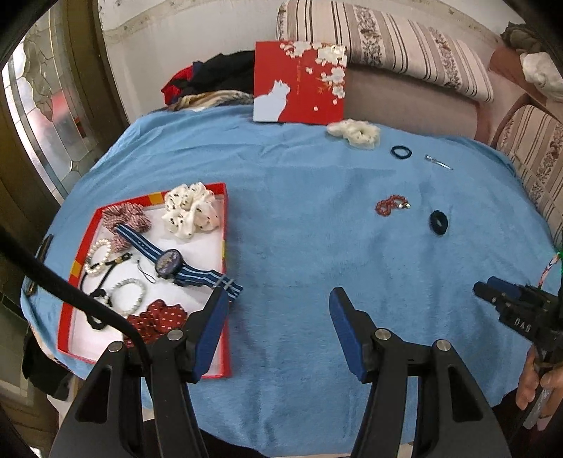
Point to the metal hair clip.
[438, 162]
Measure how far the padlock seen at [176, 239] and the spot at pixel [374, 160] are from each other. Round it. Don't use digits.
Padlock not visible.
